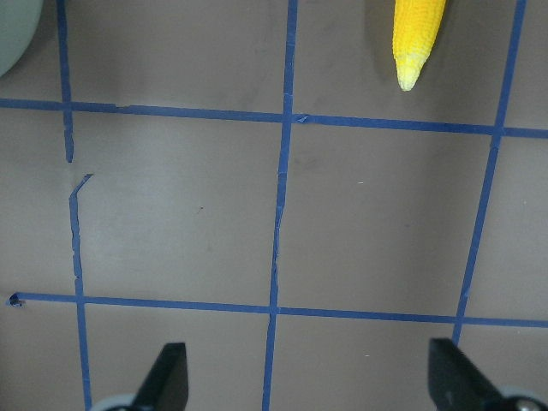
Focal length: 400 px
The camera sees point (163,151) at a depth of 45.0 centimetres.
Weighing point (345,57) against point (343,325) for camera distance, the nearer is point (345,57).
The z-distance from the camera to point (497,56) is 42.2 centimetres.
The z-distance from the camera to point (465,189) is 46.0 centimetres.
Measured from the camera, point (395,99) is 43.4 centimetres away.
